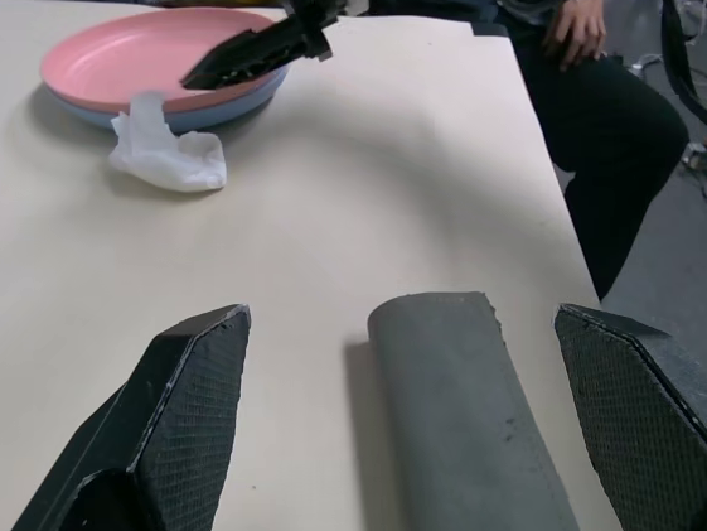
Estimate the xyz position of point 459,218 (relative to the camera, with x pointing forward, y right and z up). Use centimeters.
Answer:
(31.5, 6.7, 2.9)

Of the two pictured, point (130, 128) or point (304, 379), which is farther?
point (130, 128)

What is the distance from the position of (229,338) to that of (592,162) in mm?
915

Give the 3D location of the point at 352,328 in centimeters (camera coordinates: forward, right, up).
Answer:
(25.3, -0.1, -3.2)

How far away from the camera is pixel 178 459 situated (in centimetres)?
6.6

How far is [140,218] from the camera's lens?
311 millimetres

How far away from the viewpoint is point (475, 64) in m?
0.475

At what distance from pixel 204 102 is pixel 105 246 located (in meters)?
0.129

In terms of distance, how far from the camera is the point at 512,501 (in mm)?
163

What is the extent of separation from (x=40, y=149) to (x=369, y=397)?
0.308 m

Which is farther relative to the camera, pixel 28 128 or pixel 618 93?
pixel 618 93

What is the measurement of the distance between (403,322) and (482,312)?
0.036 metres

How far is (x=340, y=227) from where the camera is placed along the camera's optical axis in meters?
0.307

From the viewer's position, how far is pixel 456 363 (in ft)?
0.659

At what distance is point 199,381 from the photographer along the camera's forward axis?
0.246ft

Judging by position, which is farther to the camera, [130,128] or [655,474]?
[130,128]

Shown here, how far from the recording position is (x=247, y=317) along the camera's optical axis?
0.343 ft
